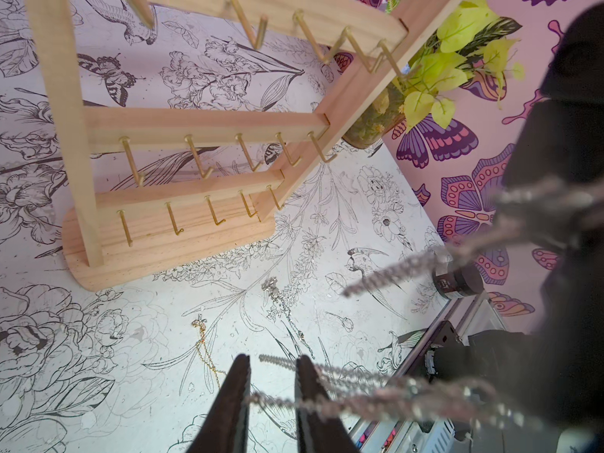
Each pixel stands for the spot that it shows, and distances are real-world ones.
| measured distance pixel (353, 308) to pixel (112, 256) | 0.34 m |
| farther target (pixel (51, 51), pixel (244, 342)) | pixel (244, 342) |
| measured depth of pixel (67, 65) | 0.09 m |
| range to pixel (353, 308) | 0.43 m |
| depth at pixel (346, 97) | 0.24 m |
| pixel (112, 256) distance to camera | 0.25 m |
